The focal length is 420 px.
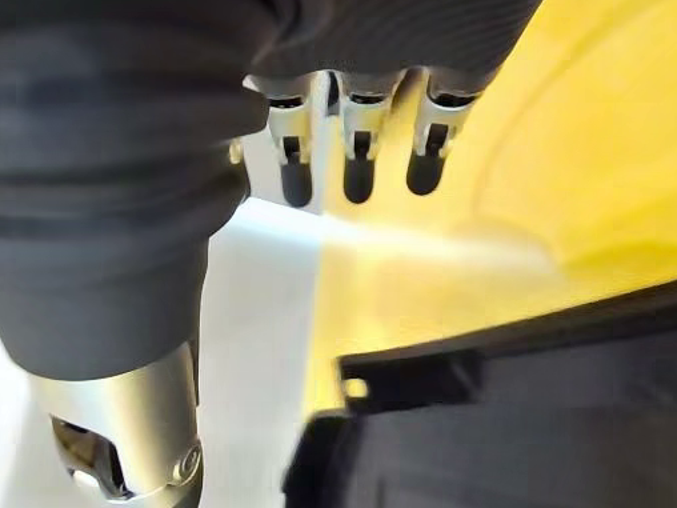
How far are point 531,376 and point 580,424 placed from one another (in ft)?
0.09

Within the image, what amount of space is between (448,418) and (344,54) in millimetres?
164

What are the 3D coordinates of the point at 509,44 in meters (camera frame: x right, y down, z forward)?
(0.036, -0.044, 0.090)

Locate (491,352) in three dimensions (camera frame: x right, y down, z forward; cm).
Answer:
(6.5, 4.2, 17.7)

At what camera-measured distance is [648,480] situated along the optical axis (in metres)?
0.15

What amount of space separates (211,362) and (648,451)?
43.6 cm

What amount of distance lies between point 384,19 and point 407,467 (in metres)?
0.19

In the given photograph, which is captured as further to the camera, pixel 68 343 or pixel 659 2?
pixel 659 2

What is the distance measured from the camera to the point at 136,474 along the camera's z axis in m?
0.09

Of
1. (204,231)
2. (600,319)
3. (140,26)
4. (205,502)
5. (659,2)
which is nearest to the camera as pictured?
(140,26)

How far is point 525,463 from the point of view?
6.85 inches

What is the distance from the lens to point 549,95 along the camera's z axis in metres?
0.28

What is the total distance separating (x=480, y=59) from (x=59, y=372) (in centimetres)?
10.3

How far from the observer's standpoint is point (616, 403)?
16.1cm

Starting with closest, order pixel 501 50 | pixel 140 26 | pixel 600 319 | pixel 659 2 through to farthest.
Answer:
1. pixel 140 26
2. pixel 501 50
3. pixel 600 319
4. pixel 659 2

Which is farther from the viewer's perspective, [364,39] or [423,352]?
[423,352]

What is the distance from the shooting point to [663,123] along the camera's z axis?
23.7 centimetres

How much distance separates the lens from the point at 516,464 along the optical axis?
17.6cm

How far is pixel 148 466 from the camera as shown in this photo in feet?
0.30

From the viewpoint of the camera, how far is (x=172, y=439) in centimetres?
9.2

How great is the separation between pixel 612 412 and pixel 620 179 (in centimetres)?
15.4

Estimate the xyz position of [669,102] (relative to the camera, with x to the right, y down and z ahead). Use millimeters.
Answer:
(180, -82, 234)

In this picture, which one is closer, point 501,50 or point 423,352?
point 501,50
